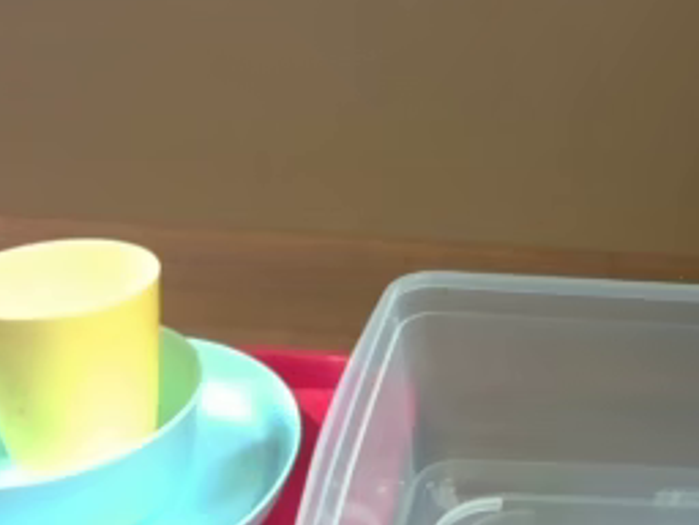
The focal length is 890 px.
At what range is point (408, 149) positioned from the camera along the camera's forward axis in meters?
0.609

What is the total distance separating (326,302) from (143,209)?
0.621 feet

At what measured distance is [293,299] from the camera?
21.88 inches

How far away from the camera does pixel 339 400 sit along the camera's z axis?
27.5 cm

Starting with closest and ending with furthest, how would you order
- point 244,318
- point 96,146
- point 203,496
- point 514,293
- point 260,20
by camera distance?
point 514,293 → point 203,496 → point 244,318 → point 260,20 → point 96,146

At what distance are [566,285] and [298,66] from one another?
32.3 cm

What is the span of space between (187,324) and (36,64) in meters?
0.229

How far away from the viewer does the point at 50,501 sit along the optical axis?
331 millimetres

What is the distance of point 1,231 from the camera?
66.1 cm

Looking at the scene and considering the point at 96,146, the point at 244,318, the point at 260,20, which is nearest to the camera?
the point at 244,318

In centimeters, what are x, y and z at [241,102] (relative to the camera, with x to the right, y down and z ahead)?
(-6.8, -10.7, 62.2)

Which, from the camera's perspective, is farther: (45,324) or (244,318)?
(244,318)

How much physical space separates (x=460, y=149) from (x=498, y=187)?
3.7cm

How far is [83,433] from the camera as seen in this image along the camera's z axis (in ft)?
1.212

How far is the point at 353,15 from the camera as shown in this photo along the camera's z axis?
57.8 centimetres

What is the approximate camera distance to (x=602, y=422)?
35.3 centimetres

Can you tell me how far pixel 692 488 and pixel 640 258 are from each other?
10.29 inches

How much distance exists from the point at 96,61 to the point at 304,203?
0.530ft

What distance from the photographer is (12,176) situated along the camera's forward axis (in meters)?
0.684

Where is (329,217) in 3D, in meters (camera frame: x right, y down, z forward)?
(-0.011, -0.032, 0.644)

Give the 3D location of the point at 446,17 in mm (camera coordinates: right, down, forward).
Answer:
(63, -156, 565)

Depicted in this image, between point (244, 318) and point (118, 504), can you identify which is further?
point (244, 318)

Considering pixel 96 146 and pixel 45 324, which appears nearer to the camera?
pixel 45 324
